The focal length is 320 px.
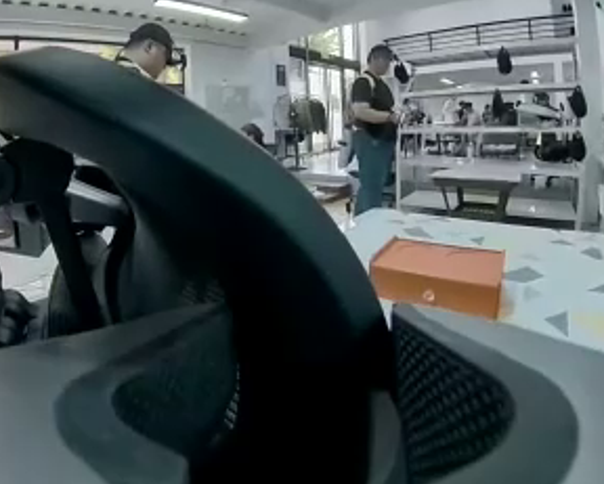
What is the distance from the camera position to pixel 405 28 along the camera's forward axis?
5.29 metres

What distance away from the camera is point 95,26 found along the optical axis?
3.30m

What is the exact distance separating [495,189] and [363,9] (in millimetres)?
3249

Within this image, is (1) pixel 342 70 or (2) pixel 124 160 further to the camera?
(1) pixel 342 70

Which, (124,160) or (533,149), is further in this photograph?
(533,149)

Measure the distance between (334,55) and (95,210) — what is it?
216.77 inches

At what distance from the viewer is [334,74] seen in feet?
16.02

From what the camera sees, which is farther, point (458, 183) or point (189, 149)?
point (458, 183)

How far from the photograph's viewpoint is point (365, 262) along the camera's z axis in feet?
2.61

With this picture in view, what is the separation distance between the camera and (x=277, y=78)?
16.233 ft

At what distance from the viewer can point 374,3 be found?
3.44 m

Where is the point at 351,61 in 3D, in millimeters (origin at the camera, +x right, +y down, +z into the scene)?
(864, -3119, 4867)

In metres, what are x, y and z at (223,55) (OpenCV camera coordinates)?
(-1.302, -2.892, 4.353)

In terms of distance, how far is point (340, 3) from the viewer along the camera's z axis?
365.9 cm

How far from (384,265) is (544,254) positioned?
1.500ft

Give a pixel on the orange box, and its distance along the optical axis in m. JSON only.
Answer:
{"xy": [439, 275], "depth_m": 0.556}

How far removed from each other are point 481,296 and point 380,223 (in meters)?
0.57

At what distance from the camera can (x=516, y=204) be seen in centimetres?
308.7
